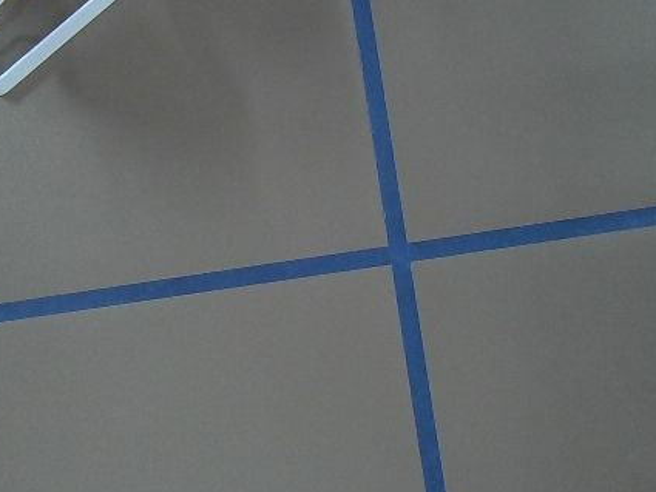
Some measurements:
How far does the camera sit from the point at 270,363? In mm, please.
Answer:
374 millimetres
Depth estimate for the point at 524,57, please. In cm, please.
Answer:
38.2 centimetres
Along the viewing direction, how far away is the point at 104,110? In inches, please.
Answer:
15.5 inches
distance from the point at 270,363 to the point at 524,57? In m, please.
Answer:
0.209 metres
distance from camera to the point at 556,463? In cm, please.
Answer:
36.0 centimetres
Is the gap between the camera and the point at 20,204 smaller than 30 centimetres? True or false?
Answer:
false
